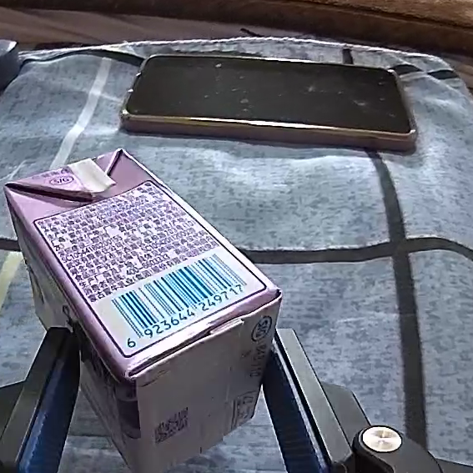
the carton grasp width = 3.6 cm
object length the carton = 7.7 cm
